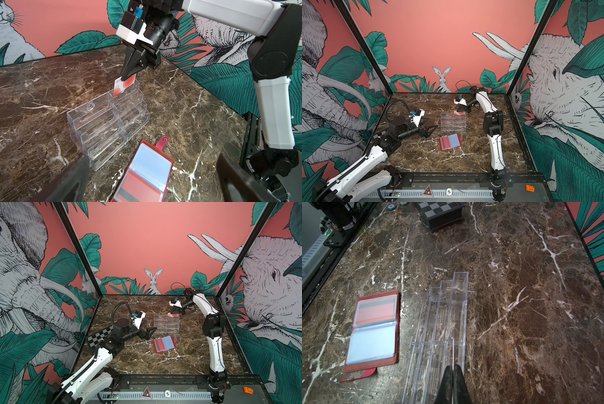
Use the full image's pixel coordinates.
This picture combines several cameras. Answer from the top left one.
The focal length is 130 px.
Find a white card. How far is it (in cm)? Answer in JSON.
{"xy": [124, 87], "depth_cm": 35.1}
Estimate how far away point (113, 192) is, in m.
0.278
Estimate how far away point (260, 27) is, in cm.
24.2
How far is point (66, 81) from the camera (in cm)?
43.4
